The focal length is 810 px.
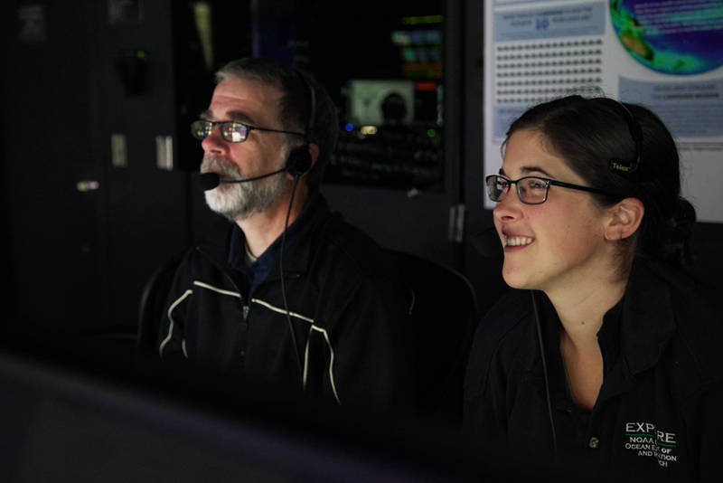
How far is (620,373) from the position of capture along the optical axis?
121cm

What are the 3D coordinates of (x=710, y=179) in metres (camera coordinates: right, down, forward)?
(0.97, -0.17, 2.27)

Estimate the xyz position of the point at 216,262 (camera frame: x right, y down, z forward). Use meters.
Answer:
(-0.33, 0.05, 1.83)

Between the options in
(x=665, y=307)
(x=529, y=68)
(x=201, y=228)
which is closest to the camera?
(x=665, y=307)

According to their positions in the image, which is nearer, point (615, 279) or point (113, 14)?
point (615, 279)

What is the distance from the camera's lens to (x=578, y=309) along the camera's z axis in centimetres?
136

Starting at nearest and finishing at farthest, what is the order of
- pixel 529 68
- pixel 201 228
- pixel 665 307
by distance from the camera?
pixel 665 307 → pixel 529 68 → pixel 201 228

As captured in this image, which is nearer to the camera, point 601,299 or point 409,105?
point 601,299

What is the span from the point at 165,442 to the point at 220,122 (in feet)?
5.65

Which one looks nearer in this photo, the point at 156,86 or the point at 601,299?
the point at 601,299

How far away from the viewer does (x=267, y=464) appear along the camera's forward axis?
25 cm

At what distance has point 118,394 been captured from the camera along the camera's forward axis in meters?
0.27

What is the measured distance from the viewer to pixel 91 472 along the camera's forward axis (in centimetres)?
28

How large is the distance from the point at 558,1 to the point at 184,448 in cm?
248

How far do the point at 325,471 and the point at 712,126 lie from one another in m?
2.27

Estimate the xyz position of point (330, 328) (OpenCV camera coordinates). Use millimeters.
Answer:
(-62, 172, 1607)

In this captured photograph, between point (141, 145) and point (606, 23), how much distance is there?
7.38 ft

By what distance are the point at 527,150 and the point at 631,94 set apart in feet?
3.75

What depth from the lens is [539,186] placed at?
1.38m

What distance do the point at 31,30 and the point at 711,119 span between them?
10.9 ft

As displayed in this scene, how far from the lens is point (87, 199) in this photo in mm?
4090

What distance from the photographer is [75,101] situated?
4074mm

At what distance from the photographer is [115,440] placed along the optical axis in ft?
0.89
